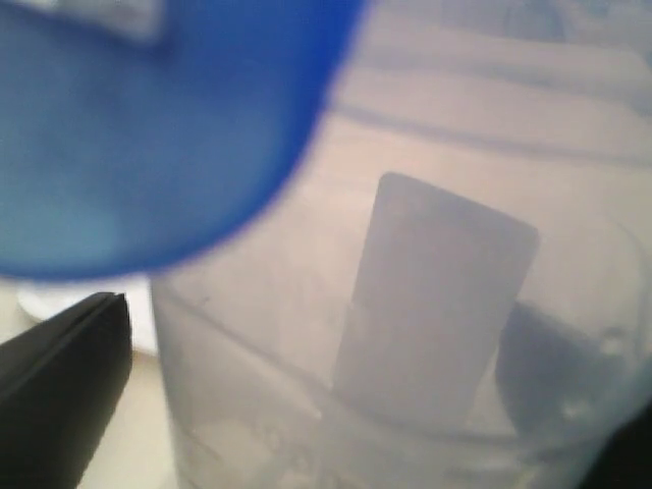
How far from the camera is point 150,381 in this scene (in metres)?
0.20

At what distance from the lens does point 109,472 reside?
0.17 metres

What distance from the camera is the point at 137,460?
0.569 ft

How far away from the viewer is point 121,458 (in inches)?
6.83

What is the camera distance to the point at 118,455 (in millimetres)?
174
